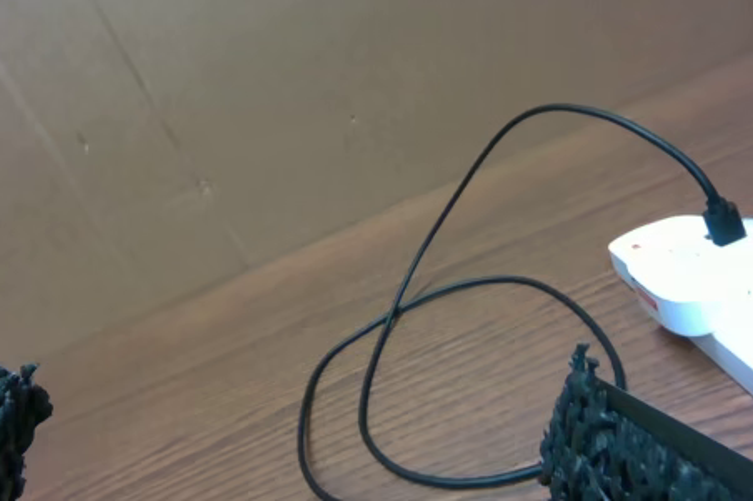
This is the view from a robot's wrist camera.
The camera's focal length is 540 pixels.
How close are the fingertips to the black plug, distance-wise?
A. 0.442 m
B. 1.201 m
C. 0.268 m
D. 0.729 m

C.

